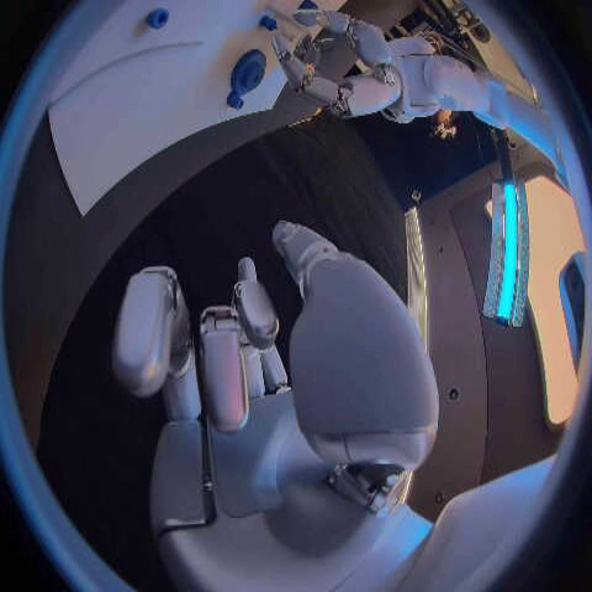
Q1. Say the depth of the spot at pixel (157, 200). Tell me briefly.
A1. Estimated at 19.7 cm.

Q2. Give the depth of the spot at pixel (195, 127) relative to the camera. Tell me briefly.
A2. Looks like 16.2 cm.

Q3. What distance separates the spot at pixel (417, 185) from the camera? Tell me briefly.
A3. Roughly 206.4 cm.

